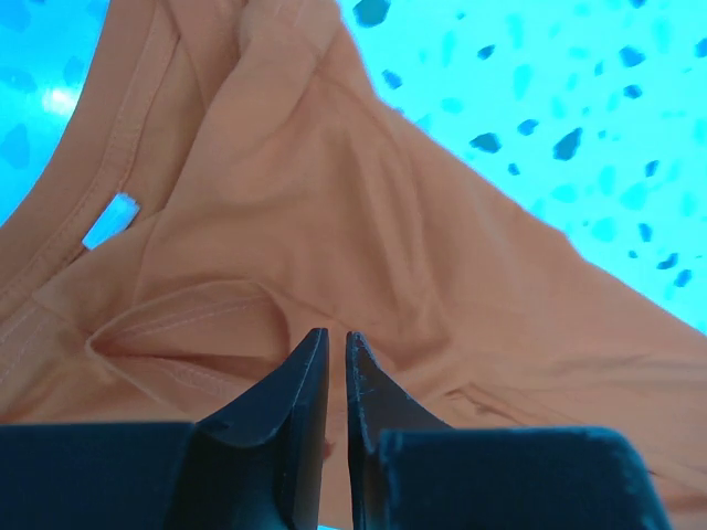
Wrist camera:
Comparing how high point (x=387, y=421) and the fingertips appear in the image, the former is lower.
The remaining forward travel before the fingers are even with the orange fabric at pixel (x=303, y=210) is 2.8 inches.
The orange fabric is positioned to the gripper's left.
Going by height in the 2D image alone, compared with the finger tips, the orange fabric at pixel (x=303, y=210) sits higher.
